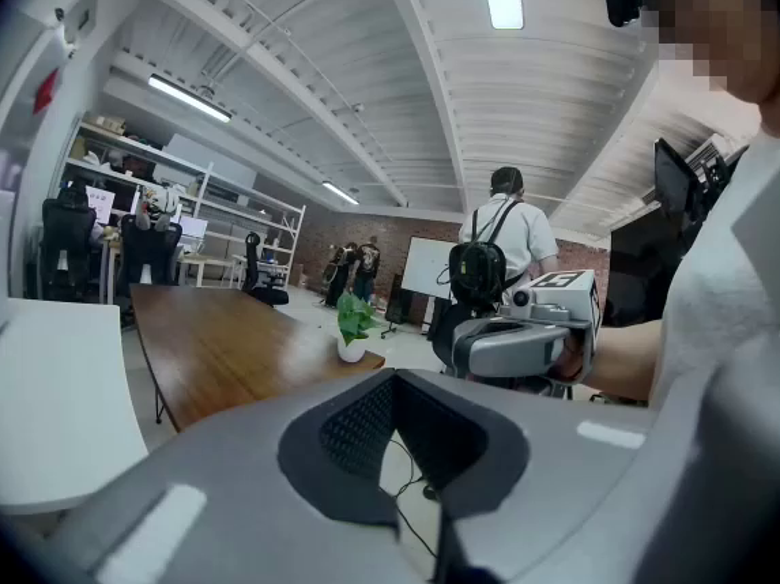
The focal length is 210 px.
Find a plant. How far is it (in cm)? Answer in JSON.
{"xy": [354, 313], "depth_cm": 56.7}
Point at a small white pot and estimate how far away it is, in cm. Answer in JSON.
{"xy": [351, 353], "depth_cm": 61.0}
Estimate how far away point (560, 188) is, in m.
2.634
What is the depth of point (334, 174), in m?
4.284
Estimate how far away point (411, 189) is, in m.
4.210
